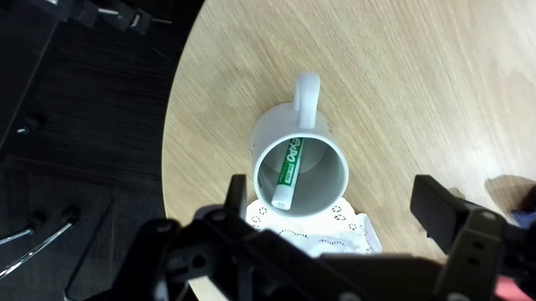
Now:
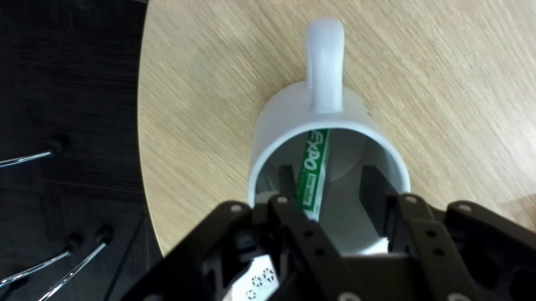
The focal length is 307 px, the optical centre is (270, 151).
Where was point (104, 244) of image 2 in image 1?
[69, 224]
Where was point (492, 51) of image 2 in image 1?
[410, 98]
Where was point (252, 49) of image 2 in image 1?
[257, 76]
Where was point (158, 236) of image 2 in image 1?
[166, 205]
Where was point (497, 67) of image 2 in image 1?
[412, 108]
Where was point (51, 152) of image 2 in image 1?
[26, 129]
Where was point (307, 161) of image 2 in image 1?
[289, 156]
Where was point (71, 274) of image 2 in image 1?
[31, 253]
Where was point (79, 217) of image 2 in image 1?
[45, 196]
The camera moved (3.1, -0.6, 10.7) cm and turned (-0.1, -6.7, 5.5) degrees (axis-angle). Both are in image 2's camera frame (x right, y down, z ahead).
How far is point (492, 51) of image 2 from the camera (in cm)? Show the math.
Match in image 1: (410, 98)
Lens distortion: small
With the camera's turn undone = (410, 98) rotated by (0.1, 6.7, -5.5) degrees = (450, 78)
Parallax in x = 450 − 492 = -42 px
Pixels from centre = 450 − 270 = 180 px
Depth = (focal length × move right − pixels from centre × move ahead) / parallax = (307 × 3.1 − 180 × 10.7) / (-42) = (951.7 − 1926) / (-42) = -974.3 / (-42) = 23.2 cm
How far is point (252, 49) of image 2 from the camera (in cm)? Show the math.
Match in image 1: (257, 76)
Lens distortion: small
With the camera's turn undone = (257, 76) rotated by (0.1, 6.7, -5.5) degrees = (286, 75)
Parallax in x = 286 − 252 = 34 px
Pixels from centre = 286 − 270 = 16 px
Depth = (focal length × move right − pixels from centre × move ahead) / parallax = (307 × 3.1 − 16 × 10.7) / 34 = (951.7 − 171.2) / 34 = 780.5 / 34 = 23.0 cm
